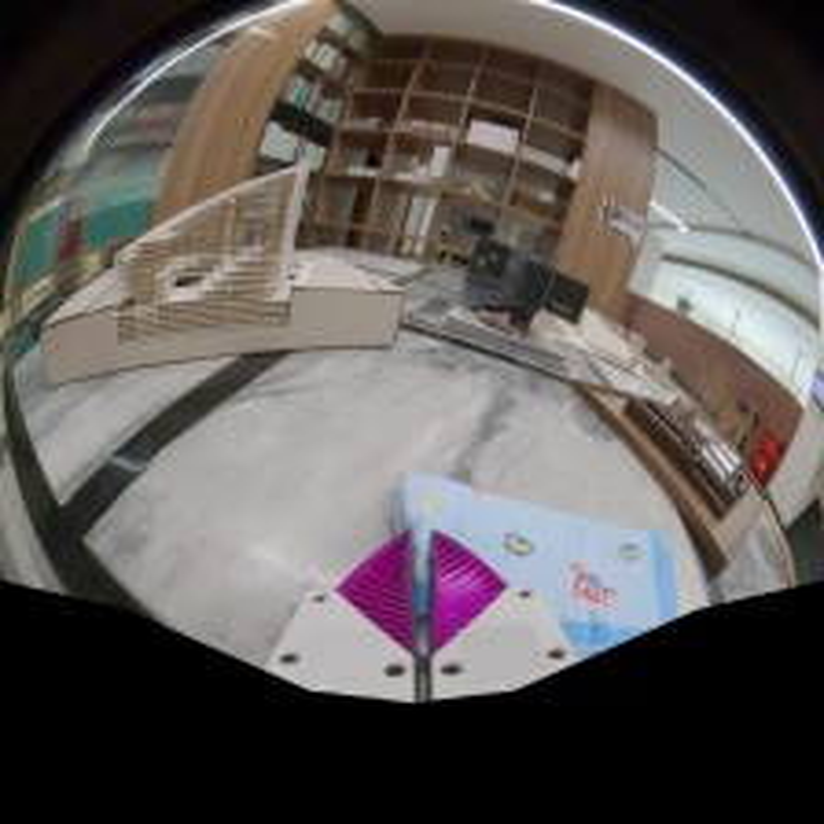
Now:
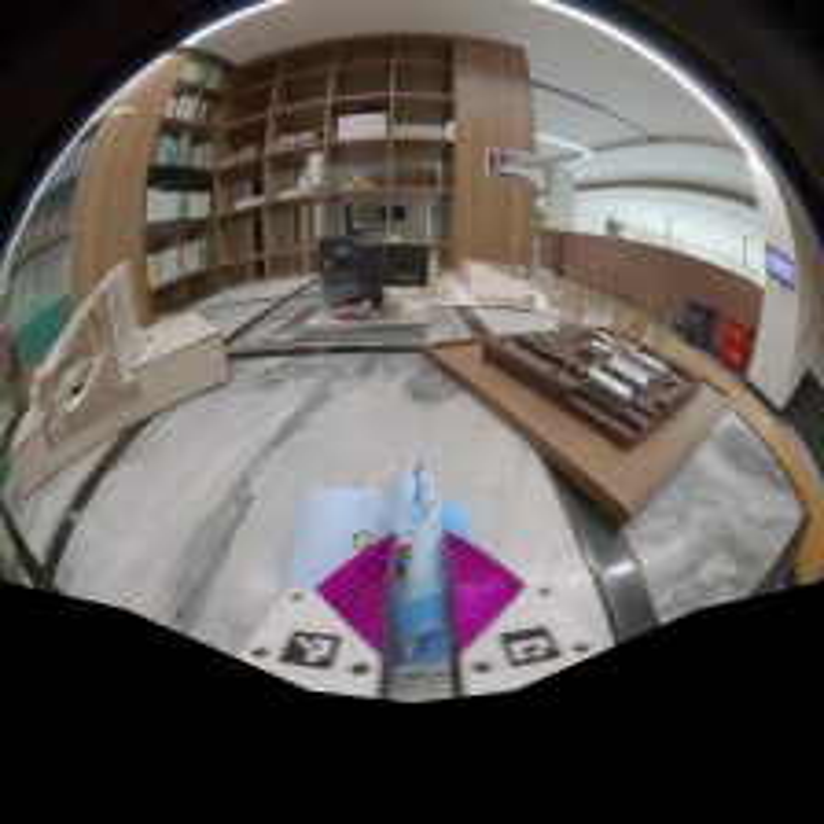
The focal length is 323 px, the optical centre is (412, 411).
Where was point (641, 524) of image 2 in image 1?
[725, 573]
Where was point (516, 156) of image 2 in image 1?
[628, 215]
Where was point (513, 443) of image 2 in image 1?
[661, 494]
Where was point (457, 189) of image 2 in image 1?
[567, 228]
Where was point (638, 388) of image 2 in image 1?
[727, 474]
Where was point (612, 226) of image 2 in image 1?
[683, 304]
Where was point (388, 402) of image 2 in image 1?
[567, 427]
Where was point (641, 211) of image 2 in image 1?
[714, 298]
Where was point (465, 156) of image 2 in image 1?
[583, 199]
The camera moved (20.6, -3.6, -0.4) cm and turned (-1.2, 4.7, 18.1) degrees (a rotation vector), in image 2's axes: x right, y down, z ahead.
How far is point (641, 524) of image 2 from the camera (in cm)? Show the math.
Same point in image 1: (725, 573)
Lens distortion: too large to triangulate
Depth ≈ 23.3 cm
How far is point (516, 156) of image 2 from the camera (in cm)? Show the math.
Same point in image 1: (628, 215)
Lens distortion: too large to triangulate
Depth ≈ 198.2 cm
